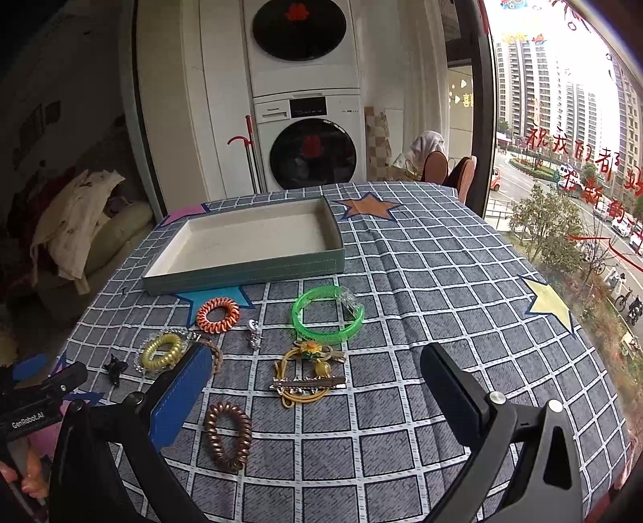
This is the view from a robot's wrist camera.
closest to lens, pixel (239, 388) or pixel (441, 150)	Pixel (239, 388)
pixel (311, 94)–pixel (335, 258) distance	121.6cm
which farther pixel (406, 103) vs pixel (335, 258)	Pixel (406, 103)
